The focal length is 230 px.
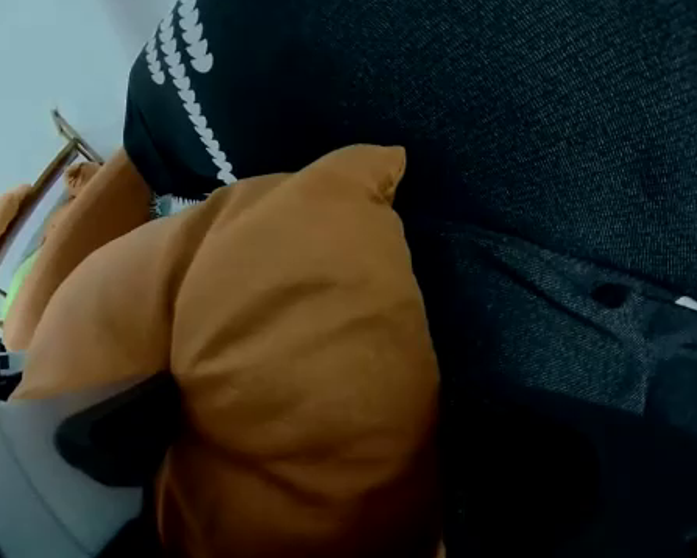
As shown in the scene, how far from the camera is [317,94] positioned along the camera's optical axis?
167mm

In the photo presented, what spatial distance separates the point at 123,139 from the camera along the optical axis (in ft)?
1.005

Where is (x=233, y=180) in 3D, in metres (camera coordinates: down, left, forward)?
(-0.154, 0.174, 0.316)

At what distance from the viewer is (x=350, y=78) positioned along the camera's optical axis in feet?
0.478

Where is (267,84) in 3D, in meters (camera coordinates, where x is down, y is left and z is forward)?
(-0.187, 0.071, 0.176)

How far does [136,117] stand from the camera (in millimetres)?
295

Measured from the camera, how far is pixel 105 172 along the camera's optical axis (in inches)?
11.83

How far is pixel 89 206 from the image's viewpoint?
287 millimetres

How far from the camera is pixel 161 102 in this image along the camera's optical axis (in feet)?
0.802

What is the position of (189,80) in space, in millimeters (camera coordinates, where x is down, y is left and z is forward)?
(-254, 191, 198)

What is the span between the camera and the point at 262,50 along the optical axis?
14.8 centimetres

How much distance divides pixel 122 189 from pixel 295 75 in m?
0.451

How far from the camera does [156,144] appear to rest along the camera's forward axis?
33.4cm
